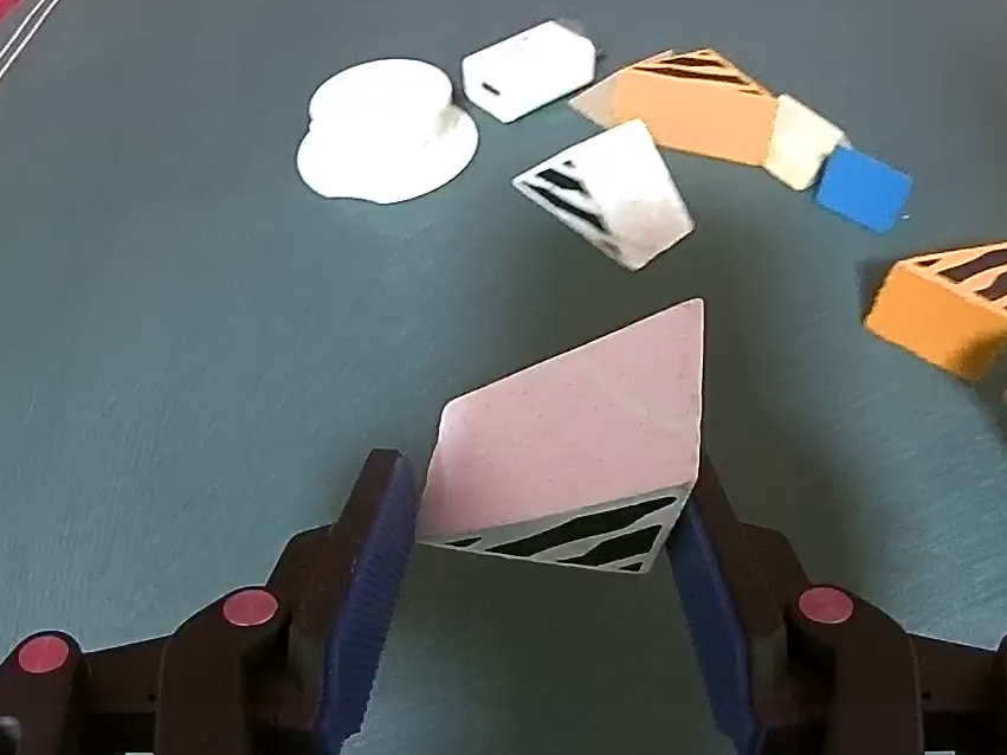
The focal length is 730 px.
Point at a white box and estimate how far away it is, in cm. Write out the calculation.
Location: (529, 68)
Endpoints: (467, 99), (592, 42)
Size in the image = sqrt((592 - 467)^2 + (99 - 42)^2) = 137 px
Real size: about 5.4 cm
Depth = focal length * real size / size in the image = 730 * 5.4 / 137 = 28.8 cm
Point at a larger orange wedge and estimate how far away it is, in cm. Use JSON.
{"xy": [695, 109], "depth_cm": 25.2}
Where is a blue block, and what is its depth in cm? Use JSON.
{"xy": [863, 188], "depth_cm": 23.1}
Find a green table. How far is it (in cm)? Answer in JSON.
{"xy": [68, 393], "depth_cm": 18.6}
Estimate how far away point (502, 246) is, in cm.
23.0
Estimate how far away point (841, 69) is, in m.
0.32
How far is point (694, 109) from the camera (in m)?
0.25
